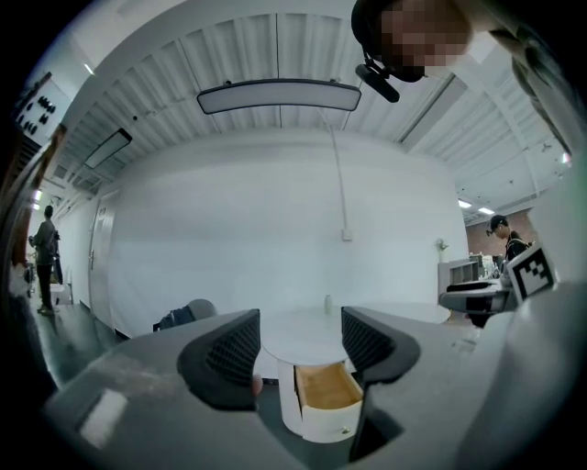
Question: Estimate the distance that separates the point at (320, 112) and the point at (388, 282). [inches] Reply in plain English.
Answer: Straight-line distance, the point at (320, 112) to the point at (388, 282): 68.1 in.

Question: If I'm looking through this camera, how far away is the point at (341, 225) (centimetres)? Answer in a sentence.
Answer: The point at (341, 225) is at a depth of 111.6 cm.

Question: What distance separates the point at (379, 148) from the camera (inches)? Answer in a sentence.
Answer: Looking through the camera, the point at (379, 148) is about 50.9 in away.

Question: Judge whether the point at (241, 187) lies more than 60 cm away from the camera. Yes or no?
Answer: Yes

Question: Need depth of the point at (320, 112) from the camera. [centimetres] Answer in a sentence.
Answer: From the viewpoint of this photo, the point at (320, 112) is 106.1 cm away.

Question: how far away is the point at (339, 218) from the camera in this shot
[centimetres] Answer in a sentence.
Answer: The point at (339, 218) lies at roughly 112.4 cm from the camera.

